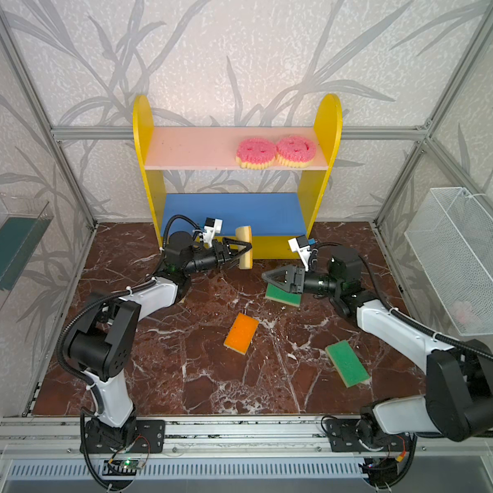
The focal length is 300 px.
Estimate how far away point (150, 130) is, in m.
0.93
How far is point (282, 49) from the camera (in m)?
0.81
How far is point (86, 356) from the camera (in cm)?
49.4
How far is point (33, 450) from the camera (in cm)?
74.2
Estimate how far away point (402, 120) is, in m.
0.96
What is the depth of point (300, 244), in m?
0.76
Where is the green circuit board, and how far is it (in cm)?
(133, 464), 71.5 cm
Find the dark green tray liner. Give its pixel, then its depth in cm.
(11, 248), 66.1 cm
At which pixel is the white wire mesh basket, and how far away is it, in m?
(489, 286), 0.625 m
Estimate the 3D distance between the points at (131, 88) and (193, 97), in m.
0.18
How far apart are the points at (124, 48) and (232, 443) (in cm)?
105.2
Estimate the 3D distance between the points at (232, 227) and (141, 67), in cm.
50.9
